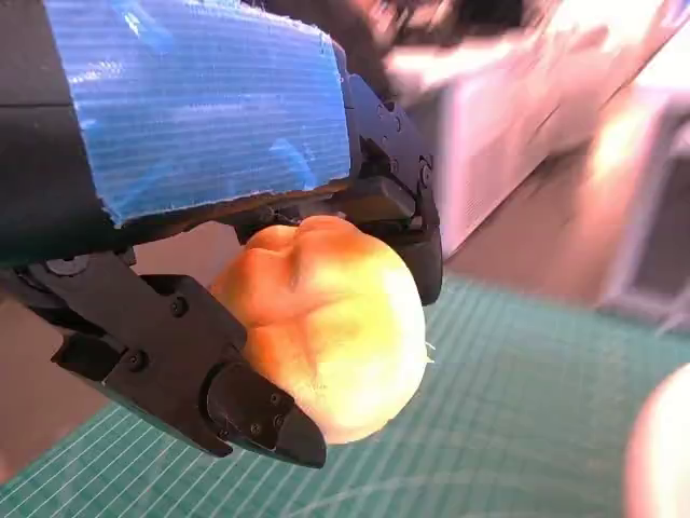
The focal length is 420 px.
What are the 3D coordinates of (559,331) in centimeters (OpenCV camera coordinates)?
(15.2, 5.0, 29.8)

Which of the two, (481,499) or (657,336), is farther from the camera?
(657,336)

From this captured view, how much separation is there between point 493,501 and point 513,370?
91mm

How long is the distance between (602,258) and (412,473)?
1.552 m

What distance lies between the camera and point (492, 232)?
1709 millimetres

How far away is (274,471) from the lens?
217mm

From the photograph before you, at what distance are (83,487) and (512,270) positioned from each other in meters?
1.473

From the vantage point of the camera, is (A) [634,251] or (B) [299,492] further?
(A) [634,251]

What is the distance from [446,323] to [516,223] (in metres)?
1.585

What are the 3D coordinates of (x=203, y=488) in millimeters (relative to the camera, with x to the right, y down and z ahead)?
(-71, 114, 211)

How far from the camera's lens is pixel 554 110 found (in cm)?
147.0

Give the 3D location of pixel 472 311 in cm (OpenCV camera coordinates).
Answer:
(9.8, 3.8, 32.2)

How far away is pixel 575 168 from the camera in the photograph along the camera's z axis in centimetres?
207.3

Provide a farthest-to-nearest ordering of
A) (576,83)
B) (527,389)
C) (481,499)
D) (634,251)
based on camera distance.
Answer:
(576,83) > (634,251) > (527,389) > (481,499)

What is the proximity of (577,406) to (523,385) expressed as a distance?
0.030m

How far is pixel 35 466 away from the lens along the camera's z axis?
0.735 feet

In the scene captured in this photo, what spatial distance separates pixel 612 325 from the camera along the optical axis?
0.987 ft

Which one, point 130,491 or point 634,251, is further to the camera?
point 634,251

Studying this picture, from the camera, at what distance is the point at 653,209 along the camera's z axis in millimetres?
1027

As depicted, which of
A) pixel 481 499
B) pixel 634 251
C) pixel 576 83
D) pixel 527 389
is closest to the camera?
pixel 481 499

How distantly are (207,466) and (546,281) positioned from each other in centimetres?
141.6

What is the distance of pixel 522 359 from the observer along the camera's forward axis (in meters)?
0.277

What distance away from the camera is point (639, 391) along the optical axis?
25.0 cm
